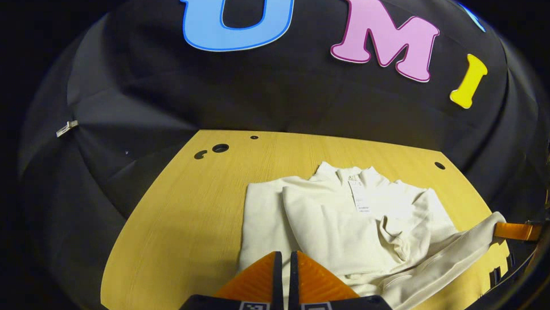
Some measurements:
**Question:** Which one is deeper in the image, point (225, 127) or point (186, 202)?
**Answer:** point (225, 127)

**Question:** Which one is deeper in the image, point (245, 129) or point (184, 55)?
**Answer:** point (245, 129)

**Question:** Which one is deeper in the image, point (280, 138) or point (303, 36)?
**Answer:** point (280, 138)

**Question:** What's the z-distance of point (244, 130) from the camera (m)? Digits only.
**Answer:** 0.69

